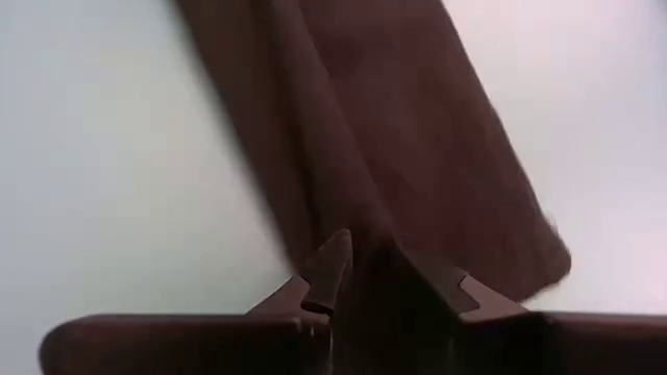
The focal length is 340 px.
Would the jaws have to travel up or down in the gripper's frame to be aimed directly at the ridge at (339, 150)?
up

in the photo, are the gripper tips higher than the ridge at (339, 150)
no

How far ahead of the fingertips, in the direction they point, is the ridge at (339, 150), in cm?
about 3.4cm

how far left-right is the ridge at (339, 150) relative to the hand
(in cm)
1.0cm left

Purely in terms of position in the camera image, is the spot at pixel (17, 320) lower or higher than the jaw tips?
lower

